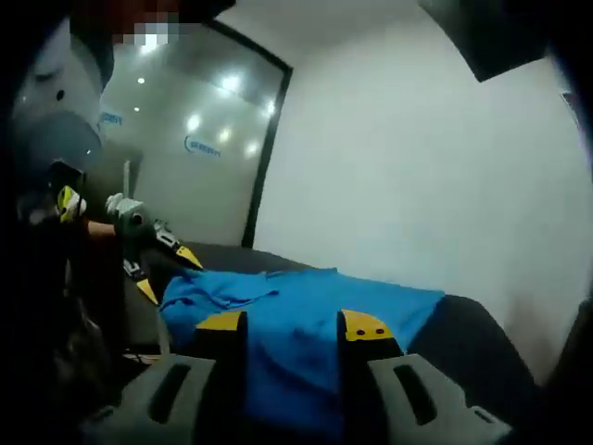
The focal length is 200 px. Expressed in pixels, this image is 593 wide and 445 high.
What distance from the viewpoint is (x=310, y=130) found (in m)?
1.095

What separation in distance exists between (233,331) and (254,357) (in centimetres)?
10.4

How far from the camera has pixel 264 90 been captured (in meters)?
1.268

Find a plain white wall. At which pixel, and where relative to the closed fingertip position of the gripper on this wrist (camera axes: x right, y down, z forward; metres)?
[408,176], offset (0.440, -0.237, 0.550)

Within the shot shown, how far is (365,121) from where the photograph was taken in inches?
33.26

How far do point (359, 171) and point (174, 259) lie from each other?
79.4 centimetres

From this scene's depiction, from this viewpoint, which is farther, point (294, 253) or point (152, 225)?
point (294, 253)

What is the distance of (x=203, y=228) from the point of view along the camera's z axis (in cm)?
109.5

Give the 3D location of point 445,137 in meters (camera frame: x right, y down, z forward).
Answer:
(0.607, -0.341, 0.566)

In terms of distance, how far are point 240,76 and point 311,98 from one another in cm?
56.2

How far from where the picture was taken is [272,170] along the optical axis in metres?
1.270

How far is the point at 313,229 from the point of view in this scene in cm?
96.6

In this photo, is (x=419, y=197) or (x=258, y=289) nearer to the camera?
(x=258, y=289)

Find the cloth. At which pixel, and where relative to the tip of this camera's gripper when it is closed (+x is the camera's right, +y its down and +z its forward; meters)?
(307,316), offset (0.006, 0.084, 0.137)

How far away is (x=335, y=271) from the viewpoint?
0.735 metres

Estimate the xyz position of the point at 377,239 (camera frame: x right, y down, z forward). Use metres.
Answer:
(0.330, 0.071, 0.735)

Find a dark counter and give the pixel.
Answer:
[473, 343]

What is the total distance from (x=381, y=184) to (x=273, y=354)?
77.0 centimetres

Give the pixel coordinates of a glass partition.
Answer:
(176, 147)

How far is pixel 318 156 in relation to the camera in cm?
102.4

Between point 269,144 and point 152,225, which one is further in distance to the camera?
point 269,144
